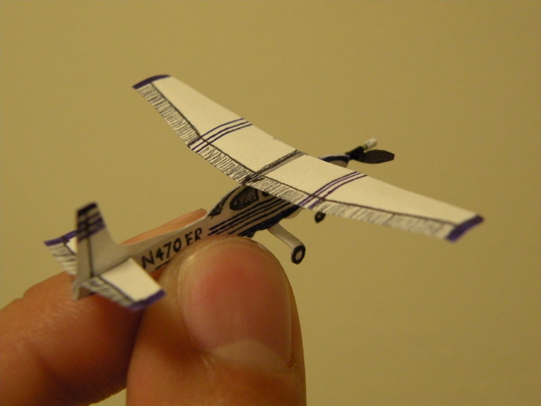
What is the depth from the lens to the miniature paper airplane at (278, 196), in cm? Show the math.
Opposite edges: (137, 83), (473, 227)
Real size across the line of sight: about 5.6 cm
Size in the image = sqrt((473 - 137)^2 + (227 - 83)^2) = 366 px
Focal length: about 660 px
Depth = focal length * real size / size in the image = 660 * 5.6 / 366 = 10.1 cm
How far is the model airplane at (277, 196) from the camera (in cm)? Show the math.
Opposite edges: (134, 86), (465, 232)
Real size across the line of sight: about 5.6 cm
Size in the image = sqrt((465 - 134)^2 + (232 - 86)^2) = 362 px
Depth = focal length * real size / size in the image = 660 * 5.6 / 362 = 10.2 cm
